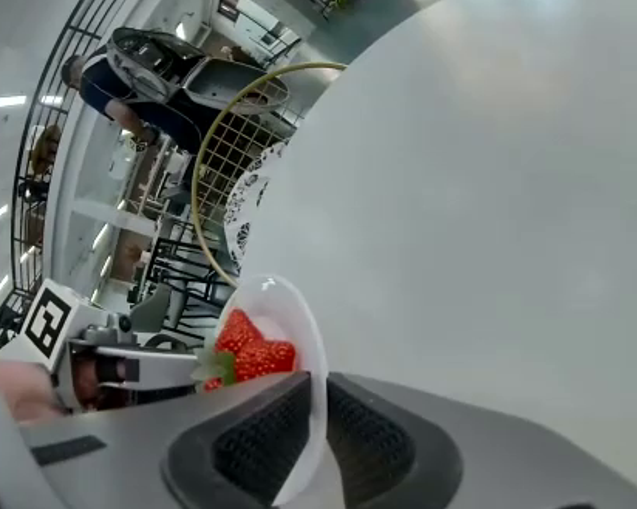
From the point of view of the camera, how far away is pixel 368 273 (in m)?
0.144

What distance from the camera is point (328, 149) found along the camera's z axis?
0.227 metres

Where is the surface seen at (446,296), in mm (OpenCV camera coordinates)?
(62, 20, 104)

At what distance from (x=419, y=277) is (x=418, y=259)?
11 millimetres

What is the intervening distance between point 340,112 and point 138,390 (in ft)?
1.064

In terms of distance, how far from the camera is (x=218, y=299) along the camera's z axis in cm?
221.9

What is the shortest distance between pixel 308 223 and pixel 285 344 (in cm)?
11.4

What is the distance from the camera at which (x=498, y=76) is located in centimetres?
10.9

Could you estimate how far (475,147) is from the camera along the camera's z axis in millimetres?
114

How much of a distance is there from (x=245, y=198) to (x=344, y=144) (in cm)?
41.9

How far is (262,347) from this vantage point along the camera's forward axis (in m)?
0.134

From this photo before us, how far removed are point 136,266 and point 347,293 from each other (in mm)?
2564

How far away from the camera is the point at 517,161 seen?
0.306 ft

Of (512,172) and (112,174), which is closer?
(512,172)

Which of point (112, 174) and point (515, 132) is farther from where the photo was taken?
point (112, 174)

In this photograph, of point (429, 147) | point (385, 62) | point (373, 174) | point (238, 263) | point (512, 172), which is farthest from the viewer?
point (238, 263)

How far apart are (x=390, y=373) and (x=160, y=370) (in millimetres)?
172

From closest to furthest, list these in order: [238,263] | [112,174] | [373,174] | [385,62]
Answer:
[373,174], [385,62], [238,263], [112,174]

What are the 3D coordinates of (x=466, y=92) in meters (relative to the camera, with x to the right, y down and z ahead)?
(0.100, -0.112, 0.126)

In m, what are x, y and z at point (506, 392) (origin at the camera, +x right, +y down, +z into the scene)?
(0.075, 0.054, 0.069)

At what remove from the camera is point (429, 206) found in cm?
12.7

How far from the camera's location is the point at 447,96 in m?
0.137

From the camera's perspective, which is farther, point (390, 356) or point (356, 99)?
point (356, 99)
